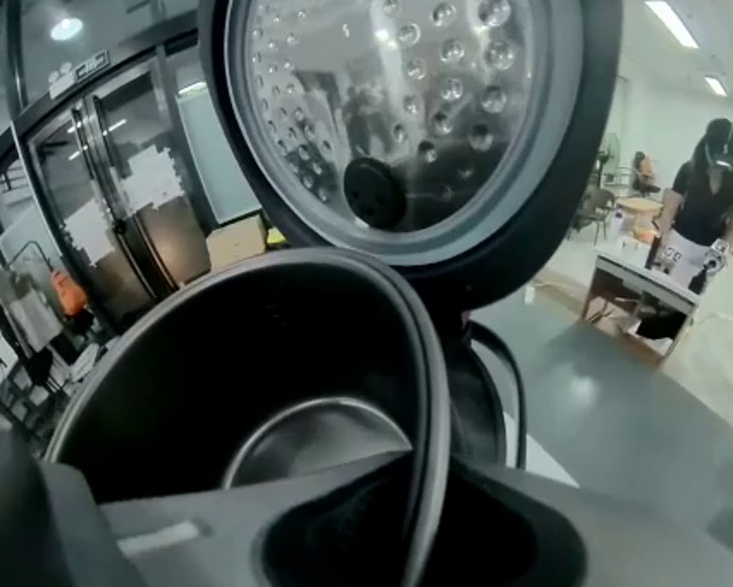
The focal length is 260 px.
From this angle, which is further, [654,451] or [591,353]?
[591,353]

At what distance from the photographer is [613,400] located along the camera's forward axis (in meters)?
0.800

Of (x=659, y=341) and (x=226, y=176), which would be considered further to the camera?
(x=226, y=176)

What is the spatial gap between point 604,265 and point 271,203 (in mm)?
1569

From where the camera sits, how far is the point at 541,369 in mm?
1109

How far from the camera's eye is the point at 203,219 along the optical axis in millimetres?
2486

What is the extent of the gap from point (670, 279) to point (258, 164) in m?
1.548

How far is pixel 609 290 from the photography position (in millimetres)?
1114

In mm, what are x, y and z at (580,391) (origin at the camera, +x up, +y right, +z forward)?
(-464, 1020, 913)

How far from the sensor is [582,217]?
9.236 ft

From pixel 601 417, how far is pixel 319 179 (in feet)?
4.517

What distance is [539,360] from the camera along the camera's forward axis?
1.157 meters

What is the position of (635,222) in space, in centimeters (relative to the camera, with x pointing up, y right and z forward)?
(108.5, 336.8, 220.0)

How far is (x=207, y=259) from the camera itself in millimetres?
2682

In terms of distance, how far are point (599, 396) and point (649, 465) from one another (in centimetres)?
40.8

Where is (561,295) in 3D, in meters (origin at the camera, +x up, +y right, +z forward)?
(0.025, 1.488, 1.634)

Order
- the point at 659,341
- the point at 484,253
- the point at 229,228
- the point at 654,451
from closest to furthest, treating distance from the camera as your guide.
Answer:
the point at 484,253
the point at 654,451
the point at 659,341
the point at 229,228

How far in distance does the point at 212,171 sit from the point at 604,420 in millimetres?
3476

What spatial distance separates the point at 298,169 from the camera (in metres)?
0.174

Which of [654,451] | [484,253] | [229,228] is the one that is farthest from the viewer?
[229,228]

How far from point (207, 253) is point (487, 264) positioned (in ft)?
10.182

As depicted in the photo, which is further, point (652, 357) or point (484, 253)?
point (652, 357)

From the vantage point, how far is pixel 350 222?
0.162 m
